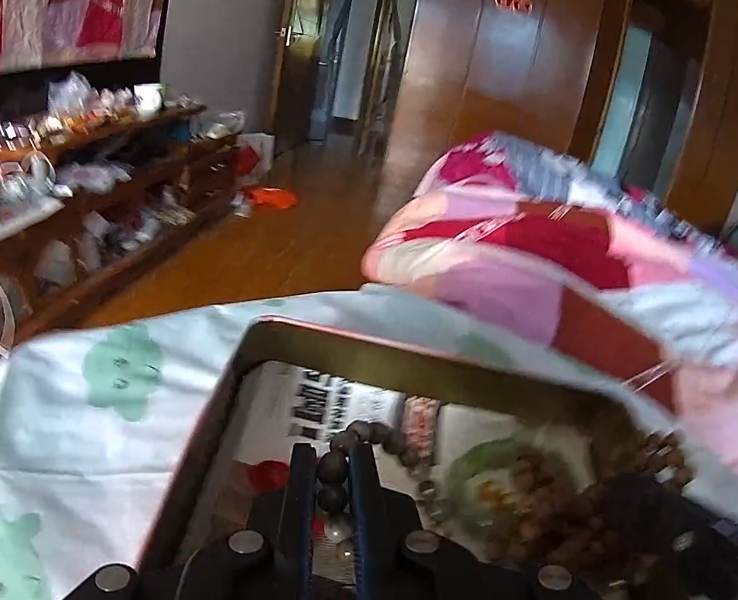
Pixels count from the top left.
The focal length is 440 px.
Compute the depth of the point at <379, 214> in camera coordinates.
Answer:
2437 mm.
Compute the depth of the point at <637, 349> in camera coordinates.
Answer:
435 mm.
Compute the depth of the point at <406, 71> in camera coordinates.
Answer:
2643 mm.
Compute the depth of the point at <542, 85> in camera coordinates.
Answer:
2455 mm.
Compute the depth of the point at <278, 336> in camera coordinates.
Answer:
195 mm.
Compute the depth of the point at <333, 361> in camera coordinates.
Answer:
204 mm.
